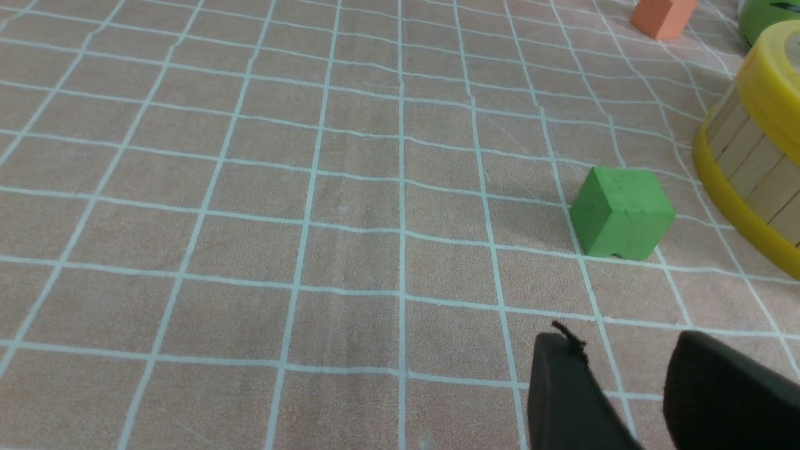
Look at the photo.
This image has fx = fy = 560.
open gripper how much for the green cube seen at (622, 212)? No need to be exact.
52 millimeters
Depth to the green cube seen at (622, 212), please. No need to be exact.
262 millimeters
